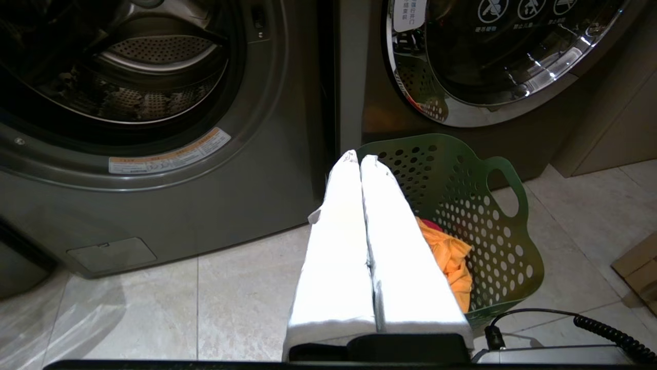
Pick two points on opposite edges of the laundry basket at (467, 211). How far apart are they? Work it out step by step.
Physical size ≈ 38.7 cm
Edges: (417, 136), (526, 297)
Apparent size = √((526 − 417)² + (297 − 136)²) = 194 px
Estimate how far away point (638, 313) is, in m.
0.78
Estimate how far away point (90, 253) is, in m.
0.79
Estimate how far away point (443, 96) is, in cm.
68.6
